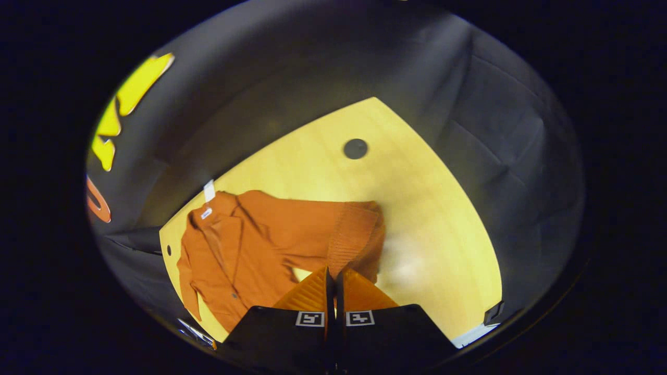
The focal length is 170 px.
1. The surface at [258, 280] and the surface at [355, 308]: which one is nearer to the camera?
the surface at [355, 308]
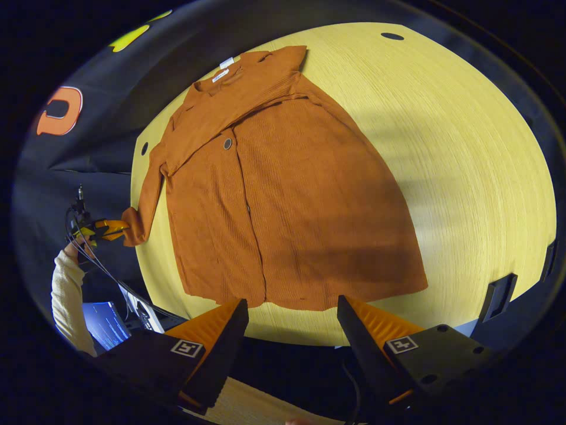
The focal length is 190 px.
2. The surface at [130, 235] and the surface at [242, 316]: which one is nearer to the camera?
the surface at [242, 316]
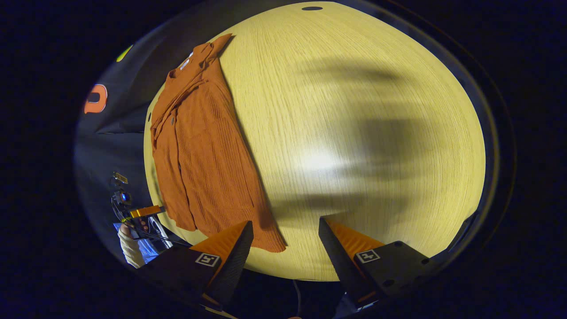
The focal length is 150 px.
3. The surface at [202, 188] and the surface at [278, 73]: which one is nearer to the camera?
the surface at [278, 73]
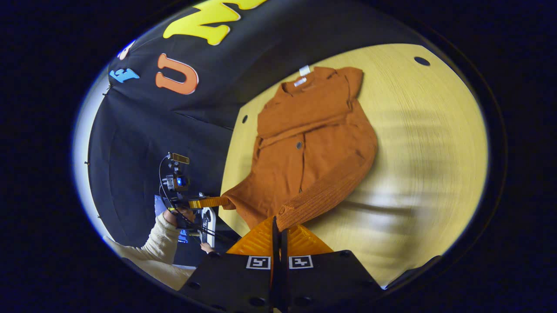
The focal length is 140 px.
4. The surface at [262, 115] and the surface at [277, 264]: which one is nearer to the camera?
the surface at [277, 264]
